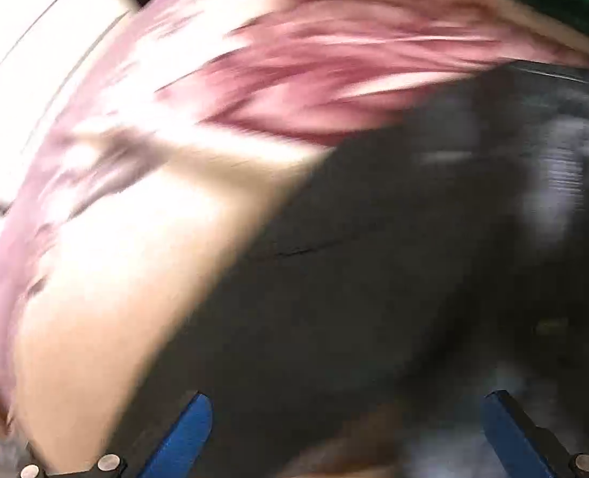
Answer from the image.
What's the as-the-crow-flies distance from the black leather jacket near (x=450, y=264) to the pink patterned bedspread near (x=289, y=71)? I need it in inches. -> Looks like 8.6in.
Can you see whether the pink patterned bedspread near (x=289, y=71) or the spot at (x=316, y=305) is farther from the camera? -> Probably the pink patterned bedspread near (x=289, y=71).
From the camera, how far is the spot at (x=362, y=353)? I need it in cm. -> Maybe 15.1cm.
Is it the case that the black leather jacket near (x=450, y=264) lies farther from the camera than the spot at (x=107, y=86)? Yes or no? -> no
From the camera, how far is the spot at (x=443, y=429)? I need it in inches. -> 5.1in or so.
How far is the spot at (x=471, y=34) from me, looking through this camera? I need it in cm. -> Around 25.3cm.
